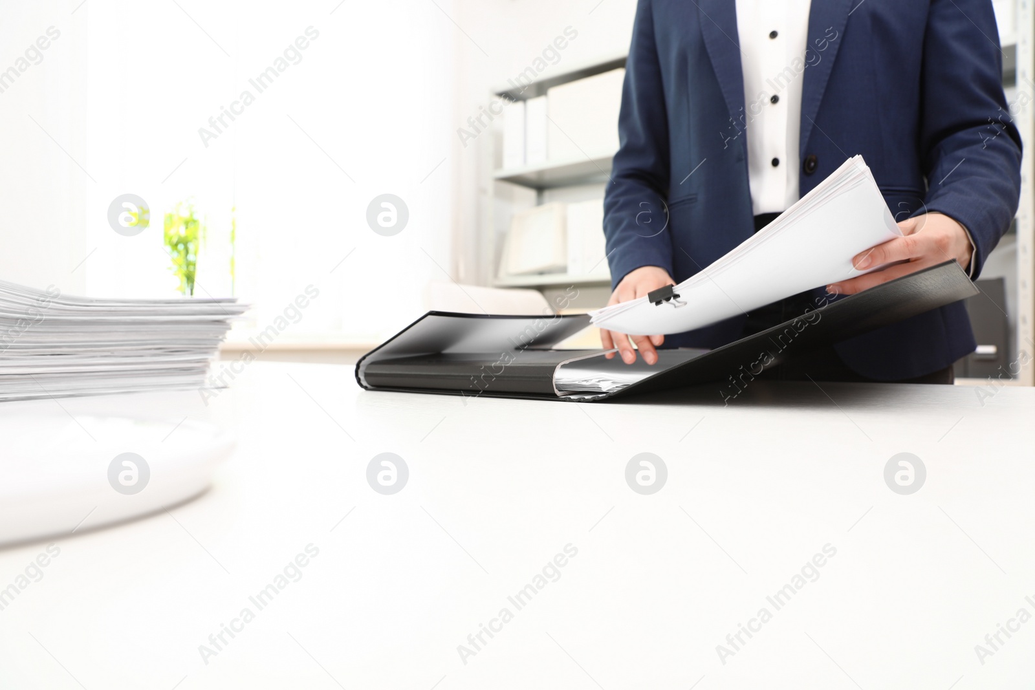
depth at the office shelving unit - 2.95 meters
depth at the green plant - 2.02 meters
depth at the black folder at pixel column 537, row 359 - 0.67 meters
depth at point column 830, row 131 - 0.94 meters
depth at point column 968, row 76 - 0.88 meters
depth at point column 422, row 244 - 2.73 meters
